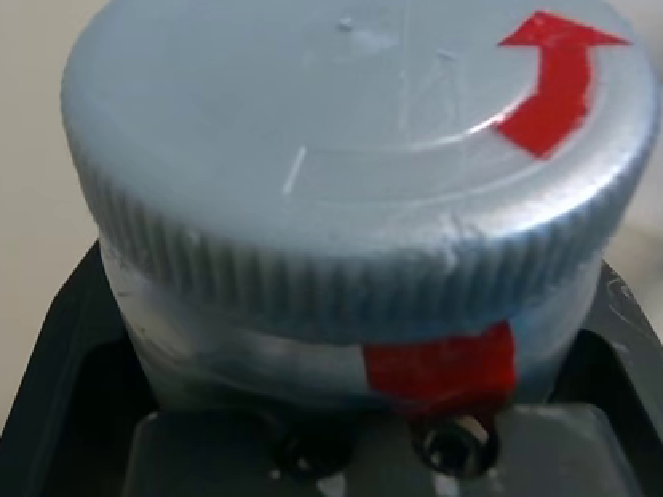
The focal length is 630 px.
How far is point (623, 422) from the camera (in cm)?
7.5
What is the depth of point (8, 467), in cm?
6.8
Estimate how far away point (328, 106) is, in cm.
6.5
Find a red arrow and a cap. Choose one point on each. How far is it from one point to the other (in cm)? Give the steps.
Red arrow: pixel (555, 111), depth ≈ 6.2 cm
Cap: pixel (349, 135), depth ≈ 6.2 cm
Gap across the image ≈ 2.1 cm
Depth gap = 6.2 - 6.2 = 0.0 cm
Distance = √(gap across the image² + depth gap²) = √(2.1² + 0.0²) = 2.1 cm
